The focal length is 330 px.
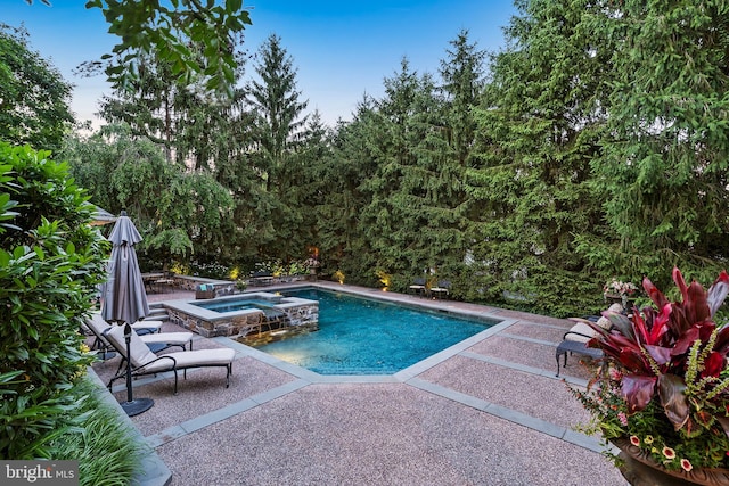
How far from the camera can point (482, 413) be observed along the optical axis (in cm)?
417

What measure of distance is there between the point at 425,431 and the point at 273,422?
176 centimetres

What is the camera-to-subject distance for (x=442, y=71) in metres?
12.7

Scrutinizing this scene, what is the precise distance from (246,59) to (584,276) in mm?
17610

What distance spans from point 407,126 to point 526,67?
5.10 metres

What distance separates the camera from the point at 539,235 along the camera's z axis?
10070mm

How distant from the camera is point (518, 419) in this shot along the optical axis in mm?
4004

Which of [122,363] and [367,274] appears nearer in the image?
[122,363]

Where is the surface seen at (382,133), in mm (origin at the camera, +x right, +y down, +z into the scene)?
(781, -4840, 14586)

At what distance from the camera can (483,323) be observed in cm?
970

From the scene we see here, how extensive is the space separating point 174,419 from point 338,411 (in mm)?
1951

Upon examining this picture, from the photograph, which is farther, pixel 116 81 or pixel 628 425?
pixel 628 425

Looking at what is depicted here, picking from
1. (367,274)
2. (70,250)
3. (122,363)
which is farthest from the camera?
(367,274)

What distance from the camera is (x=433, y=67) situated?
13.0m

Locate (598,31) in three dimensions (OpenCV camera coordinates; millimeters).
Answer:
(4675, -4232, 6582)

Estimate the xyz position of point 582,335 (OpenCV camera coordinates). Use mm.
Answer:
(3822, 1616, 5773)

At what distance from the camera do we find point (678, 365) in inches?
76.1

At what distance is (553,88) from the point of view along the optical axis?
365 inches

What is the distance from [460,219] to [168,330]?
977 centimetres

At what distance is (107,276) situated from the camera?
2.65 meters

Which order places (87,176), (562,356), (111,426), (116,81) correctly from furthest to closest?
(87,176) → (562,356) → (111,426) → (116,81)

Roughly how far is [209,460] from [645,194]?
8.06 metres

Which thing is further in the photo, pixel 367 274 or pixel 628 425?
pixel 367 274
